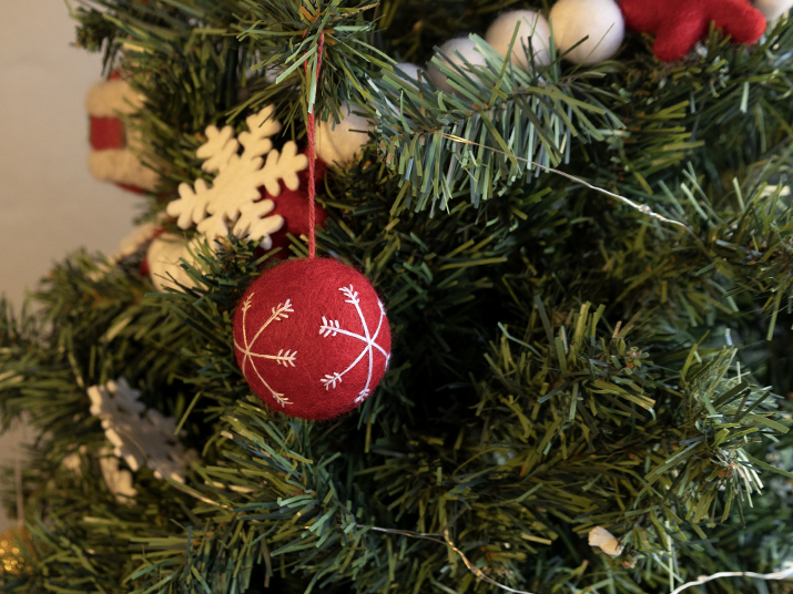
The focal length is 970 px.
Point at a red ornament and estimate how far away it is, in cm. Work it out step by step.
Pixel: (312, 337)
Endpoints: (305, 206), (338, 415)
Span in the image = √((338 - 305)² + (415 - 206)²) = 212 px
True span ≈ 7.8 cm
Depth = focal length · true span / span in the image = 970 · 7.8 / 212 = 35.7 cm
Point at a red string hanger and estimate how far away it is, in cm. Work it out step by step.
Pixel: (313, 144)
Endpoints: (311, 257), (319, 33)
Span in the image = √((319 - 311)² + (257 - 33)²) = 224 px
True span ≈ 8.2 cm
Depth = focal length · true span / span in the image = 970 · 8.2 / 224 = 35.5 cm
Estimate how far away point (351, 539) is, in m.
0.386
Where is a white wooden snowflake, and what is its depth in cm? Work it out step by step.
Pixel: (240, 182)
Endpoints: (201, 234), (280, 123)
Span in the image = √((280 - 201)² + (234 - 123)²) = 136 px
True span ≈ 6.1 cm
Depth = focal length · true span / span in the image = 970 · 6.1 / 136 = 43.5 cm
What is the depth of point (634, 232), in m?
0.436
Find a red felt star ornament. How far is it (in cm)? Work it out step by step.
Pixel: (692, 9)
Endpoints: (622, 12), (764, 16)
Span in the image = √((764 - 622)² + (16 - 12)²) = 142 px
True span ≈ 5.8 cm
Depth = focal length · true span / span in the image = 970 · 5.8 / 142 = 39.6 cm
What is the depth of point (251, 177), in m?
0.431
